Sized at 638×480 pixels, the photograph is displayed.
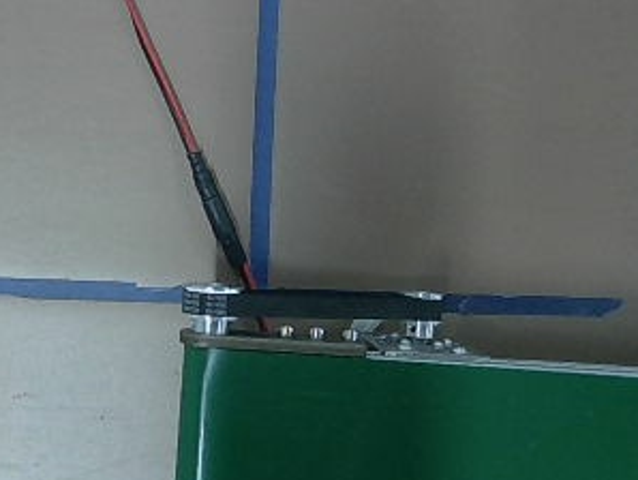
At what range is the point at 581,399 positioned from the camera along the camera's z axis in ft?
1.48

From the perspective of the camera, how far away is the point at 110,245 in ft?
1.61

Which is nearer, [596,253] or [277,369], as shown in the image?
[277,369]

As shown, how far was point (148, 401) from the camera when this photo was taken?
498 mm

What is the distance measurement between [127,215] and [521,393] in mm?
206

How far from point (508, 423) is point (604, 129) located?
0.545 feet

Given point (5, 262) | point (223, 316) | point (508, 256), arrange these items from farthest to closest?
point (508, 256)
point (5, 262)
point (223, 316)

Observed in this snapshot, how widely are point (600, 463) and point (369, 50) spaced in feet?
0.73

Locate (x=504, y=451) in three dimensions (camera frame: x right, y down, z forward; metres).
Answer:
(0.081, 0.094, 0.447)

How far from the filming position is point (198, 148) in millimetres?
492

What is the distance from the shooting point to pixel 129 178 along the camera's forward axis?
49.1 centimetres

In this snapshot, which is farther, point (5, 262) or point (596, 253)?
point (596, 253)

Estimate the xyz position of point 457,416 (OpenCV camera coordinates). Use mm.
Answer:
(60, 78, 443)

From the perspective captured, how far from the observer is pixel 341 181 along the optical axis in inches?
19.84

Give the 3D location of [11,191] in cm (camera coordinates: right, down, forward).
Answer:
(-15.3, -2.4, 48.4)

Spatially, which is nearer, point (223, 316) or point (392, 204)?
point (223, 316)

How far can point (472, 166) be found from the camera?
0.51 m

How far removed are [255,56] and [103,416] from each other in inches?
7.75

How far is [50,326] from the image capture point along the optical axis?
19.27 inches

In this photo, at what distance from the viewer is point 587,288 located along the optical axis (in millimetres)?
523

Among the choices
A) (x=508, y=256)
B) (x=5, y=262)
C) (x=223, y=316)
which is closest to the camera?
(x=223, y=316)

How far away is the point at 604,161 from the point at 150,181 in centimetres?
22.9

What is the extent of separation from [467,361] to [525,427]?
0.129 feet
